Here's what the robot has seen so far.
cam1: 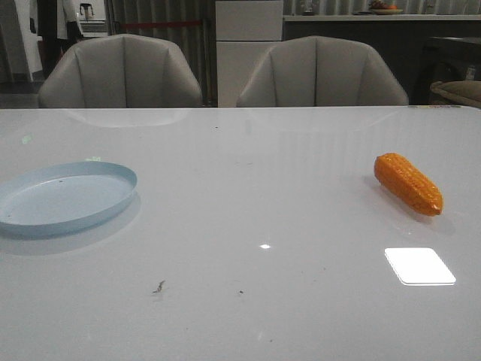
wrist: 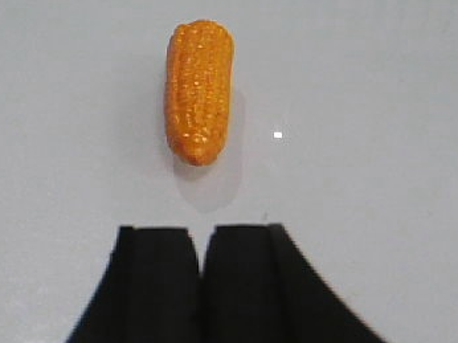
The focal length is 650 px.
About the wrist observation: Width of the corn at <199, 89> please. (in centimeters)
About 4.1 centimetres
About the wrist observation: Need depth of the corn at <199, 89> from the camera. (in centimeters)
About 39.4 centimetres
